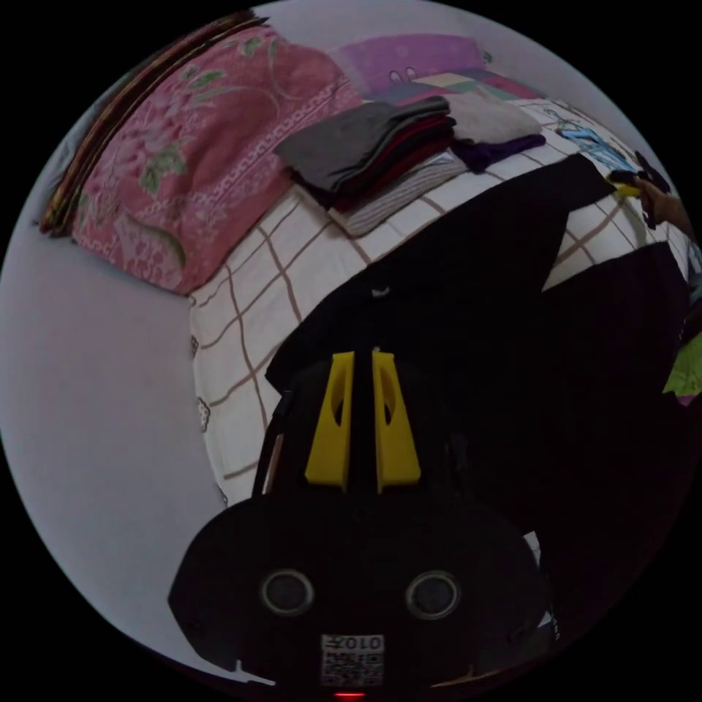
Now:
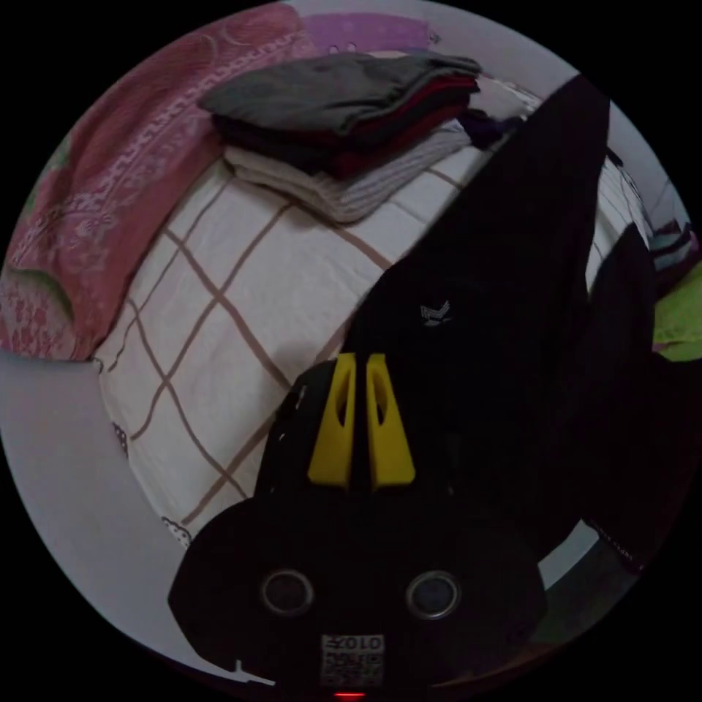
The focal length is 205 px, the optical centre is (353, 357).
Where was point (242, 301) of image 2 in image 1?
[294, 277]
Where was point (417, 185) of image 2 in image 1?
[407, 210]
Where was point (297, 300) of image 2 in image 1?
[319, 278]
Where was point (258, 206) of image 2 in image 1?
[314, 221]
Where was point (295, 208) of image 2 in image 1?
[332, 225]
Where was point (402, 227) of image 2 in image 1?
[388, 242]
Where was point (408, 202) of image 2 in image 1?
[397, 223]
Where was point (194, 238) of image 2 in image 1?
[275, 235]
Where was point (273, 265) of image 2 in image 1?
[313, 258]
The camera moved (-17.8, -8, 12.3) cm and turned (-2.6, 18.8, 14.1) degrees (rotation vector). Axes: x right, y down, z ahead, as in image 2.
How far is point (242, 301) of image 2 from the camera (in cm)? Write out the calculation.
Match in image 1: (294, 277)
Lens distortion: too large to triangulate
Depth by eye: about 26.0 cm
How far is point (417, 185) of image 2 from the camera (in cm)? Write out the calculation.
Match in image 1: (407, 210)
Lens distortion: too large to triangulate
Depth by eye: about 23.1 cm
